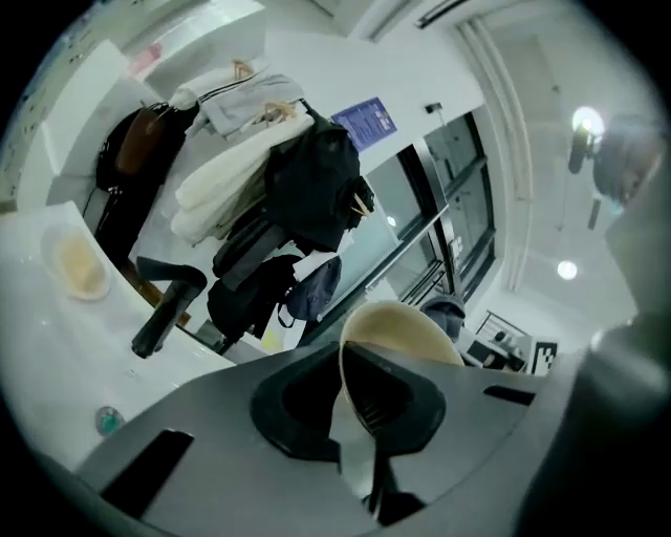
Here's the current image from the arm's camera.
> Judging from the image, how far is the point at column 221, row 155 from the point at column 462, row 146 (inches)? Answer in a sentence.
Between the point at column 221, row 155 and the point at column 462, row 146, the distance is 128.7 inches.
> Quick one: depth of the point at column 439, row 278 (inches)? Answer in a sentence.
Looking through the camera, the point at column 439, row 278 is about 88.2 inches away.
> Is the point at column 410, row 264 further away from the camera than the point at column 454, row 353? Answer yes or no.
Yes
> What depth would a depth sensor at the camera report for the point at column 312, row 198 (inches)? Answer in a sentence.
The z-distance from the camera to the point at column 312, row 198 is 21.2 inches.
